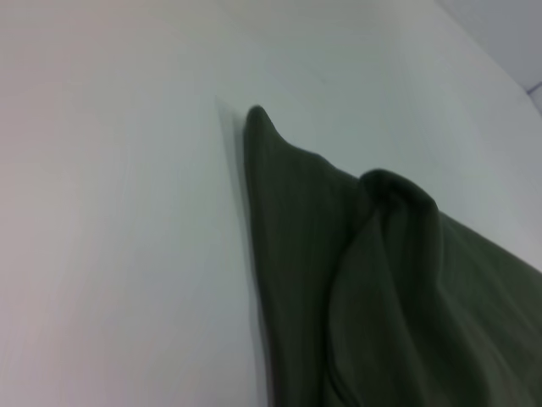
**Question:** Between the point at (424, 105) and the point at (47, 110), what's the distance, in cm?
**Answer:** 45.6

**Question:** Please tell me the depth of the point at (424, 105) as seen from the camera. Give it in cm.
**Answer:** 57.3

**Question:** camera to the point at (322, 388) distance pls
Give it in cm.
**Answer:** 22.8

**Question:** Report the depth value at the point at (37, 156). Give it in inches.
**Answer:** 7.6

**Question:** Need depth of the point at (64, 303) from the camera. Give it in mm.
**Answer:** 169

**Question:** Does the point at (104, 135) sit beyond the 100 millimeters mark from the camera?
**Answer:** Yes.

